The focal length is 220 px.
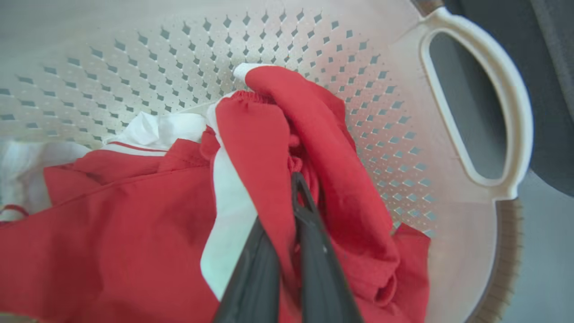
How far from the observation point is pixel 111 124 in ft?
0.568

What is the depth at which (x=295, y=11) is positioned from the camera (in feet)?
0.481

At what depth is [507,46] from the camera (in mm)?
228

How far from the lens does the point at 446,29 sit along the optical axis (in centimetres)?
11.1

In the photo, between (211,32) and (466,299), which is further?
(211,32)

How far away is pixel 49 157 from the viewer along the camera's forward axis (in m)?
0.148

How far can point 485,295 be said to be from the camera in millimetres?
108

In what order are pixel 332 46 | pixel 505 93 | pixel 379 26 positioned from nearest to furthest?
pixel 505 93, pixel 379 26, pixel 332 46

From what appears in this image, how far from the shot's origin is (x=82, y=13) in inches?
3.91

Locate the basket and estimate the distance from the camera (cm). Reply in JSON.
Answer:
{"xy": [394, 89], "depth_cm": 14.7}

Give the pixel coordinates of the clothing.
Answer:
(112, 233)

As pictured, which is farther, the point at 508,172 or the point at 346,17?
the point at 346,17

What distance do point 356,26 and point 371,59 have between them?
2.4 cm

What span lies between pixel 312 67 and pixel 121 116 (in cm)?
16.6

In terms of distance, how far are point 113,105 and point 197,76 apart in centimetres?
6.9

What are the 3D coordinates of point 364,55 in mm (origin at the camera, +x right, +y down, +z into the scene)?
(53, -82, 152)

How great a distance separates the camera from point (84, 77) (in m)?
0.133

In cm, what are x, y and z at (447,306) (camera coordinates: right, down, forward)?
(8.9, 7.6, 11.8)

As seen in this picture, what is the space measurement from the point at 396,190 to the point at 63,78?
0.791ft
